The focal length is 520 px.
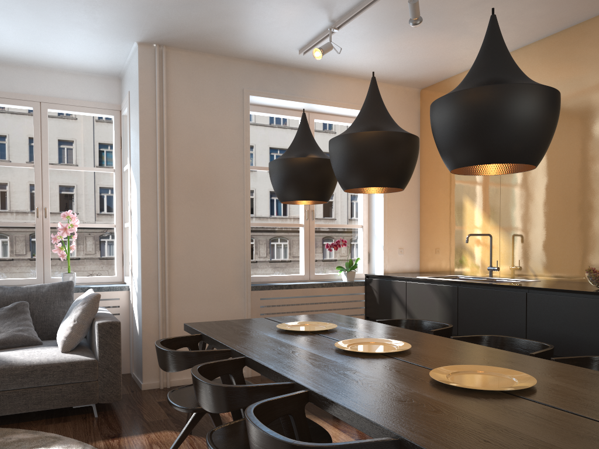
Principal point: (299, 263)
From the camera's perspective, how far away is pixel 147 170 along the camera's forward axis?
4.18m

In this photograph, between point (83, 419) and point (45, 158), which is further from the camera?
point (45, 158)

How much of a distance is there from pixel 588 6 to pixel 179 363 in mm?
3554

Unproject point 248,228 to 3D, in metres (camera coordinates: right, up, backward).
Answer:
(-0.45, 0.30, -4.56)

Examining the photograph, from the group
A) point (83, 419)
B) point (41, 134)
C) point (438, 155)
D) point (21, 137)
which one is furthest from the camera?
point (21, 137)

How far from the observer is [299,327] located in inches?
121

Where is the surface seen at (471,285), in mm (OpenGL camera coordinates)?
(1290, -162, -3874)

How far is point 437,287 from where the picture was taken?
4182mm

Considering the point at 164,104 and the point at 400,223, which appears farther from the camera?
the point at 400,223

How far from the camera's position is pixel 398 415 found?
1449 mm

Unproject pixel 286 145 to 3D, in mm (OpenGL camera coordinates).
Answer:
(-1342, 12050, -52750)

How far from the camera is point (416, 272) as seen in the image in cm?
530

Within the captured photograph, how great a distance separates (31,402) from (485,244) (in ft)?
12.4

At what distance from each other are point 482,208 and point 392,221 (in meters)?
0.93

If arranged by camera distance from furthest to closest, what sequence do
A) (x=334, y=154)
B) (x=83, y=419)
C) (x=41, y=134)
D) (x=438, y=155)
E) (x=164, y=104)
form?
(x=438, y=155) > (x=41, y=134) > (x=164, y=104) > (x=83, y=419) > (x=334, y=154)

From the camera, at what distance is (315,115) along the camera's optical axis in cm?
510

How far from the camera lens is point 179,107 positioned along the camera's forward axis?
428 cm

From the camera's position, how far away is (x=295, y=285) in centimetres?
479

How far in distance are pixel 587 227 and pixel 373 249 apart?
6.85ft

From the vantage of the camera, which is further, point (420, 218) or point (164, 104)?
point (420, 218)

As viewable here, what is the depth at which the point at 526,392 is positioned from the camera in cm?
168

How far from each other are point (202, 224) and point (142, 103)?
42.3 inches

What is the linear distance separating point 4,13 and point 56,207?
5511cm
